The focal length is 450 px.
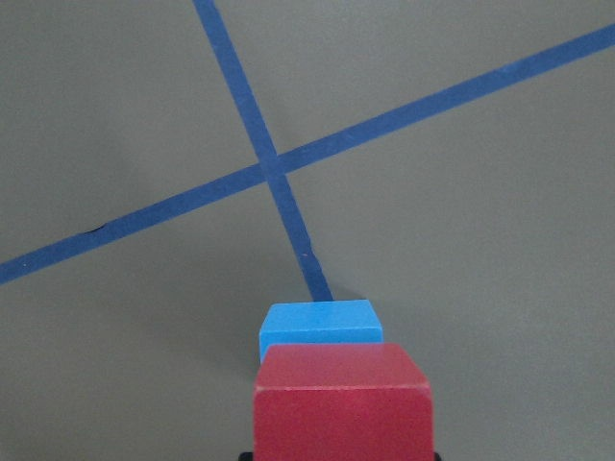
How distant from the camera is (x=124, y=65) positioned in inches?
8.68

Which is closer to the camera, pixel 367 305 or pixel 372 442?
pixel 372 442

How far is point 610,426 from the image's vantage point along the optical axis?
23.0cm

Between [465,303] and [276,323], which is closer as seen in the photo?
[276,323]

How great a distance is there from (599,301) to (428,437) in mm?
153

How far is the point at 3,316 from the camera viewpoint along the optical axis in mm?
230

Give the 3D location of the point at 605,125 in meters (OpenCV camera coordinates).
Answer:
(0.148, -0.053, 0.220)

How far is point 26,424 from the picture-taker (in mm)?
234

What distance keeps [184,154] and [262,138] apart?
0.040 m

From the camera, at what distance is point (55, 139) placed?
0.224 meters

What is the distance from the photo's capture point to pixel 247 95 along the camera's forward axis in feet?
0.725

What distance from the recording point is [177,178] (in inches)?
8.83

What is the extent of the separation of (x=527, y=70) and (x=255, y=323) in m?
0.185

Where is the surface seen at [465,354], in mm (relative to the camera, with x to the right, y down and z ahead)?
(81, 63, 229)

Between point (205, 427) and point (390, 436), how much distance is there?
0.139 meters

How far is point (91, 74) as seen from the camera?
22.1 centimetres

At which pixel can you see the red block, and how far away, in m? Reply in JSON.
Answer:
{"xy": [341, 403], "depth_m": 0.127}

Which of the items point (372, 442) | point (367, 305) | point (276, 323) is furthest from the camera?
point (367, 305)
